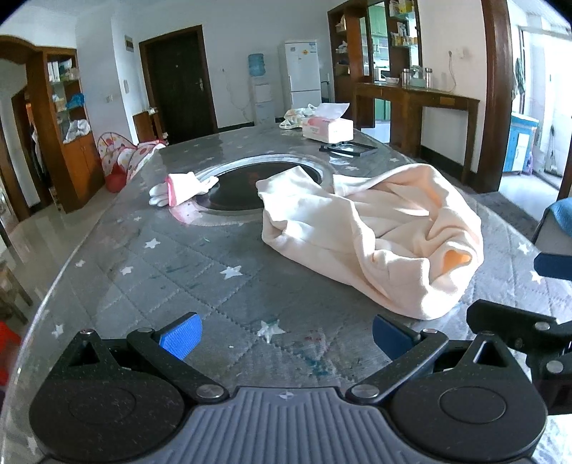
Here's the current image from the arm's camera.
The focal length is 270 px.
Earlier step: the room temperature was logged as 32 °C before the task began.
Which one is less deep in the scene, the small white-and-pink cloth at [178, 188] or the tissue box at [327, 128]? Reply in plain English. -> For the small white-and-pink cloth at [178, 188] versus the tissue box at [327, 128], closer to the camera is the small white-and-pink cloth.
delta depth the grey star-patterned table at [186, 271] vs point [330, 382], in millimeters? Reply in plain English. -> Seen from the camera, the grey star-patterned table at [186, 271] lies further off than point [330, 382] by about 117 mm.
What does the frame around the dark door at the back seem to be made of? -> Wood
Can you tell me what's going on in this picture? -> A black gripper with blue-tipped fingers is over a grey star-patterned tabletop with a crumpled cream cloth and a few other items on it, in a room with a fridge, a water dispenser and wooden furniture.
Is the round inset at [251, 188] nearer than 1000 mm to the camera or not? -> Yes
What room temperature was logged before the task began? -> 32 °C
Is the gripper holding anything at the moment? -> No, nothing
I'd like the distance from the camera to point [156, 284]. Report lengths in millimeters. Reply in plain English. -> Point [156, 284] appears at a camera distance of 274 mm.
